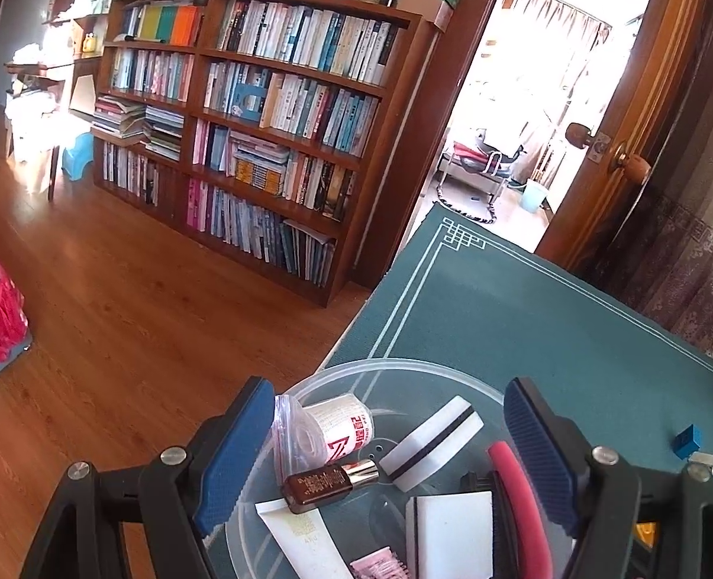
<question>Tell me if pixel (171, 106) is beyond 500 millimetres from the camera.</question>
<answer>Yes.</answer>
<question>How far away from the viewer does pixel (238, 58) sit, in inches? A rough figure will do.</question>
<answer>About 42 inches.</answer>
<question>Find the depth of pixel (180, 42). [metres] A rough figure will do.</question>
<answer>About 1.16 metres.</answer>
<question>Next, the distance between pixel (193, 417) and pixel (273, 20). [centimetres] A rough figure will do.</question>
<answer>About 130 centimetres.</answer>
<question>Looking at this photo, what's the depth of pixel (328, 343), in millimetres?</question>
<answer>About 1275 millimetres.</answer>
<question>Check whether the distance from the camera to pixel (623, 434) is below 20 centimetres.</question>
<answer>No.</answer>
